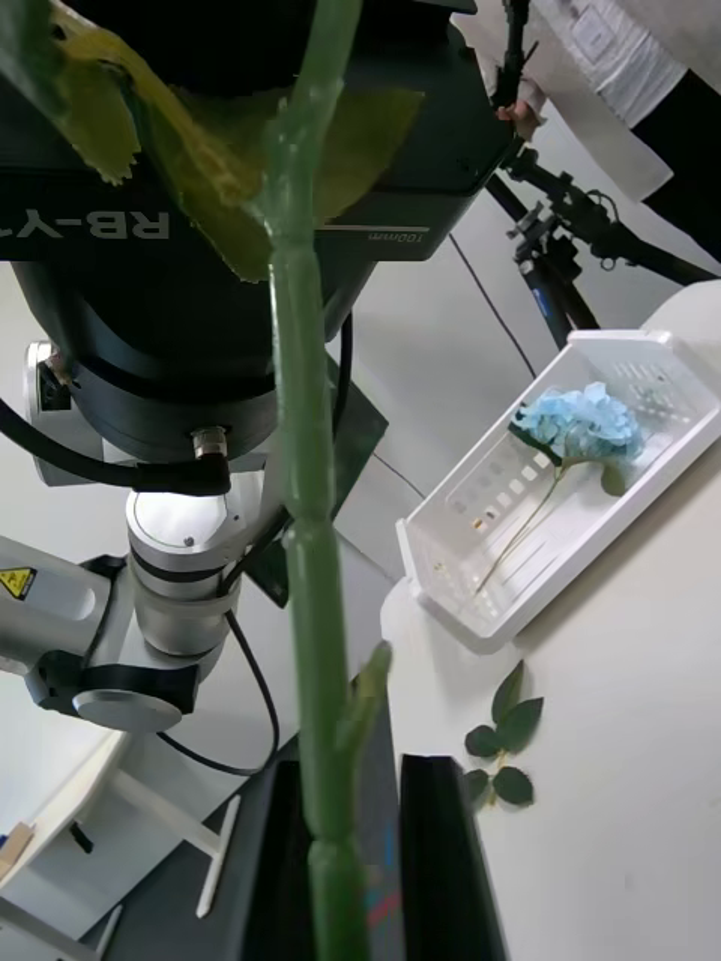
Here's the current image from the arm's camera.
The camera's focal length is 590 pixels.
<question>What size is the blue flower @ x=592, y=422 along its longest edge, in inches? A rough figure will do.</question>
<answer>5 in</answer>
